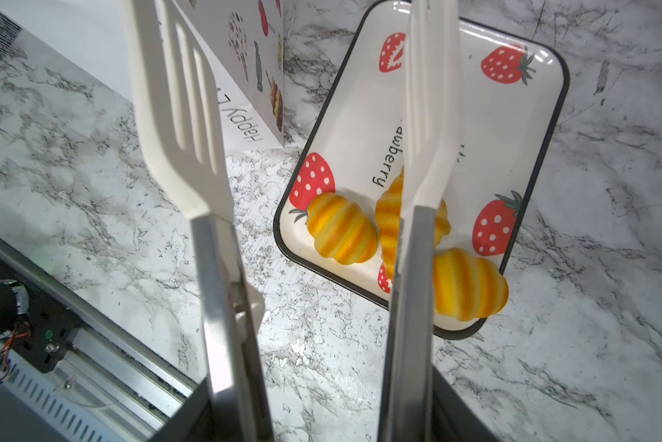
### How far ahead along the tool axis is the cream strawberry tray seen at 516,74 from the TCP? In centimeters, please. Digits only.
29.4

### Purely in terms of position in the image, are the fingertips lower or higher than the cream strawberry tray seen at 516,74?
lower

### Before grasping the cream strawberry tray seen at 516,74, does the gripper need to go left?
no

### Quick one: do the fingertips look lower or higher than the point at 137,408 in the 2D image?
higher

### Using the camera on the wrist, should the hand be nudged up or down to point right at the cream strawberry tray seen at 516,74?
up

